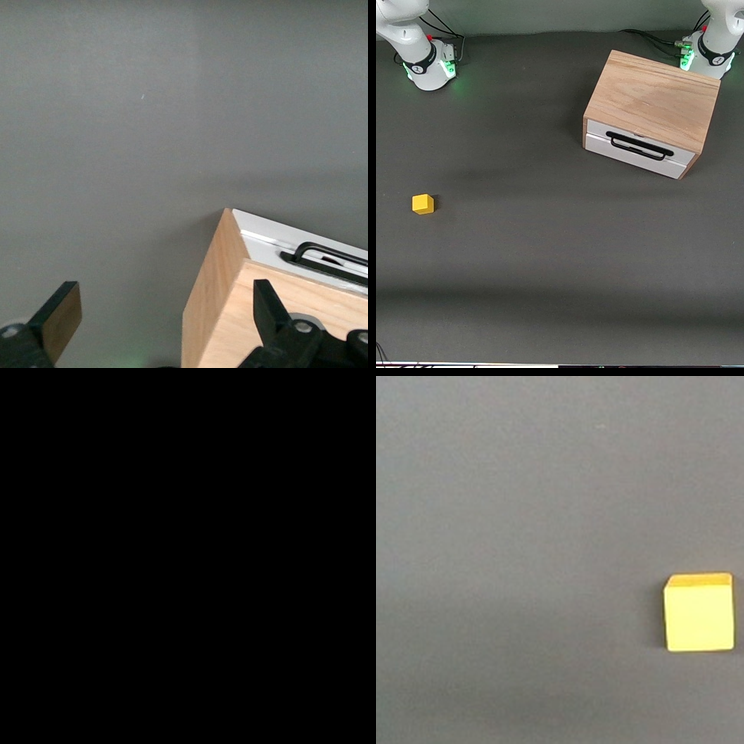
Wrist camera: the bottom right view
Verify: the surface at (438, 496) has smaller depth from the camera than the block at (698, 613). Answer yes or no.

no

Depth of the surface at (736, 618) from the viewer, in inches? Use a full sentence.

The surface at (736, 618) has a depth from the camera of 21.0 in.

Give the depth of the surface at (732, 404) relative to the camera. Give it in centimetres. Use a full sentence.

The distance from the camera to the surface at (732, 404) is 50.8 cm.

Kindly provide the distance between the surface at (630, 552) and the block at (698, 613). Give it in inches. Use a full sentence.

As the crow flies, the surface at (630, 552) to the block at (698, 613) is 3.4 in.

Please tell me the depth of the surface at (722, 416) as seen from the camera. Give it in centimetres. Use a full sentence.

The surface at (722, 416) appears at a camera distance of 51.2 cm.

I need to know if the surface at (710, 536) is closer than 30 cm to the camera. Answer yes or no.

no

